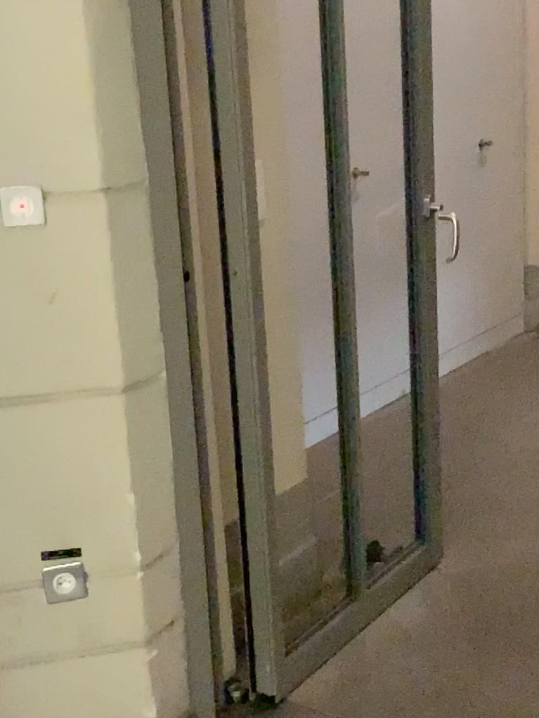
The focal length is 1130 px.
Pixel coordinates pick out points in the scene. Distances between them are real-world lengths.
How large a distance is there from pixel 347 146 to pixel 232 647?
1.45 metres

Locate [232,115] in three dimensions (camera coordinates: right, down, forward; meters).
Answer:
(-0.08, -0.49, 2.27)

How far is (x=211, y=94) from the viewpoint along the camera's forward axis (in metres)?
2.24

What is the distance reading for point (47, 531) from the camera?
7.73 ft

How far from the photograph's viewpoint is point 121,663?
2.46m

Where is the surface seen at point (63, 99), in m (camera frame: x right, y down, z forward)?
(-0.39, -0.49, 2.13)

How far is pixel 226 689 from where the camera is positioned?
259 cm

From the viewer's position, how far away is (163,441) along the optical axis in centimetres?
240

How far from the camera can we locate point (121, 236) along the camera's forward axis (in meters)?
2.24

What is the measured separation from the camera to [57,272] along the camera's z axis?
87.3 inches

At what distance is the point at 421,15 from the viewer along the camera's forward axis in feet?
9.17

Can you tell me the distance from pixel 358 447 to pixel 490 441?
4.47 ft

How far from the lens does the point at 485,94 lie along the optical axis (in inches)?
191

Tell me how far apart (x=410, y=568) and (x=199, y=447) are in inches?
38.0

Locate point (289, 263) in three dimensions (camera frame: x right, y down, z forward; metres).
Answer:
(0.05, -0.24, 2.85)
